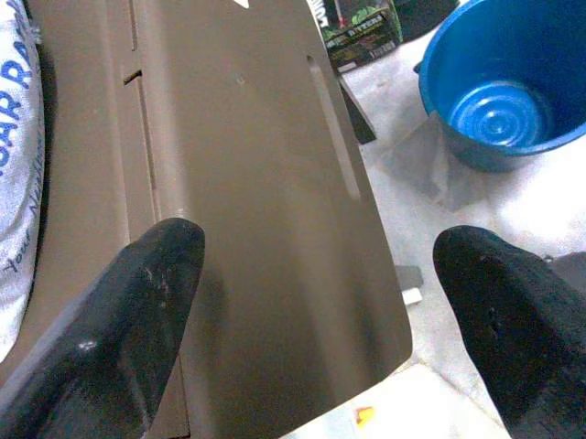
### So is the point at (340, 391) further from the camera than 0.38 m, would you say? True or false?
False

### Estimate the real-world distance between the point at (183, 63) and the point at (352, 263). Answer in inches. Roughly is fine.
6

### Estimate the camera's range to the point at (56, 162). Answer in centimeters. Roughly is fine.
24

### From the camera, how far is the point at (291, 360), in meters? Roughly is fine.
0.18

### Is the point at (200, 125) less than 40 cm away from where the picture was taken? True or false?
True

